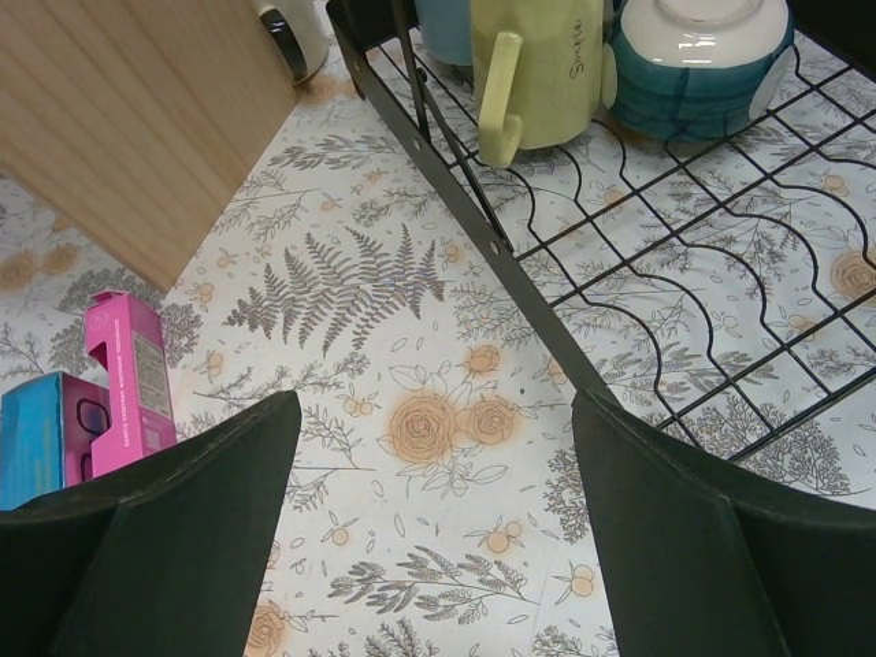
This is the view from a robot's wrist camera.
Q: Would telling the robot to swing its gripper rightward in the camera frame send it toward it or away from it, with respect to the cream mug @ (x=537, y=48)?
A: toward it
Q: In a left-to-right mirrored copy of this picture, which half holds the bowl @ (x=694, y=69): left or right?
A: left
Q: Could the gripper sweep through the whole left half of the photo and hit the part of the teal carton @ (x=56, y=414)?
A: yes
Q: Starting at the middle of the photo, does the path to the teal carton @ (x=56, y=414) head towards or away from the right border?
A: away from
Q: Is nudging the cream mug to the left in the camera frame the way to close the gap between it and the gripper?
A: yes
